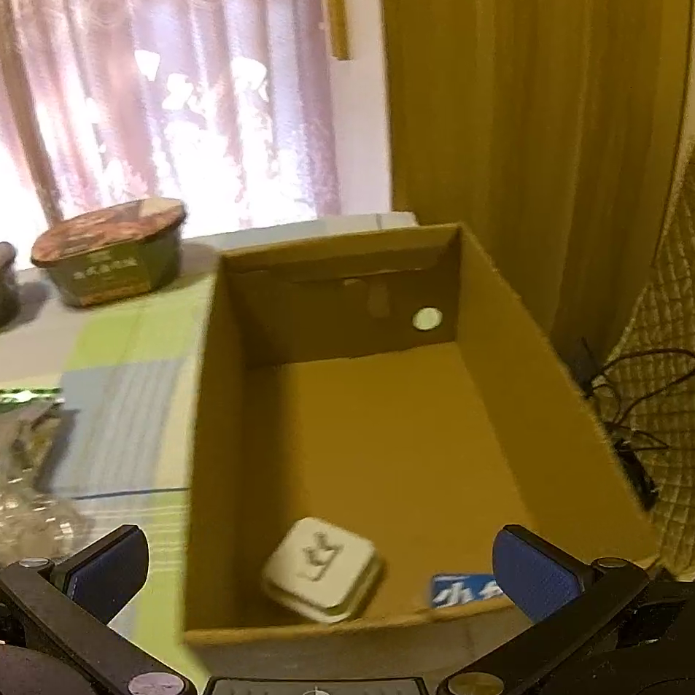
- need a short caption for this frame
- Gripper view over a brown carton holding a small white rounded-square item, on a checked tablecloth.
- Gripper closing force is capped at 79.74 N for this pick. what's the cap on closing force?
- 79.74 N
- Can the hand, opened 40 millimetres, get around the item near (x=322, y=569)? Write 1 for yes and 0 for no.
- 0
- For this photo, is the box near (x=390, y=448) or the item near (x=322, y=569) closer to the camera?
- the item near (x=322, y=569)
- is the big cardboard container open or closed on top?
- It's open at the top.
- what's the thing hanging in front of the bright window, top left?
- It's a light, semi-sheer curtain.
